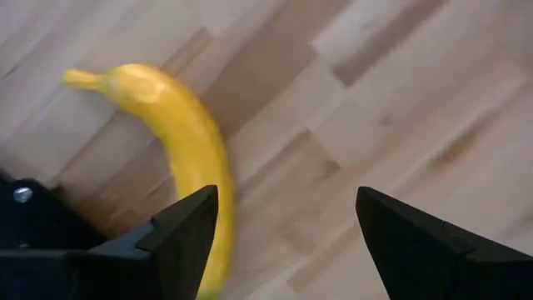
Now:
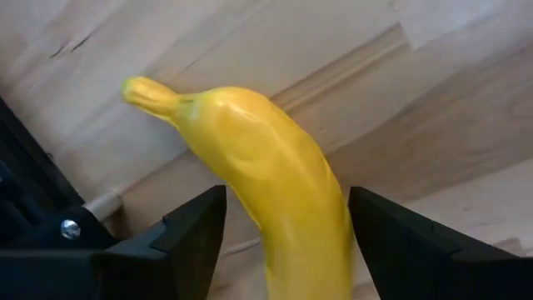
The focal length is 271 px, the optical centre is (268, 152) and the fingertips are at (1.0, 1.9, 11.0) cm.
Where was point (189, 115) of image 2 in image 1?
[111, 83]
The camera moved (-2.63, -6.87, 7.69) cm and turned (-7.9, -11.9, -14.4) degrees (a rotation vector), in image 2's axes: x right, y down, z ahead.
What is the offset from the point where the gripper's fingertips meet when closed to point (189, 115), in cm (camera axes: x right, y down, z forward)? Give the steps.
Match in image 1: (111, 83)
Lens distortion: small
Without the rotation = (111, 83) rotated by (7.9, 11.9, 14.4) degrees = (198, 20)
Disparity in y = 20 - 115 = -95 px
Pixels from centre = 20 - 152 = -132 px
Depth = (focal length * move down - pixels from centre * move ahead) / disparity = (271 * (-6.87) - (-132) * 7.69) / (-95) = (-1861.77 - (-1015.08)) / (-95) = -846.69 / (-95) = 8.9 cm
Right of the camera = (x - centre x) * depth / focal length = (189 - 268) * 8.9 / 271 = -2.6 cm
Down from the camera = (y - centre y) * depth / focal length = (115 - 152) * 8.9 / 271 = -1.2 cm
From the fingertips = (right, down, depth) - fingertips = (-2.6, -1.2, 8.9) - (1.0, 1.9, 11.0) = (-3.6, -3.1, -2.1) cm
Between the fingers? no
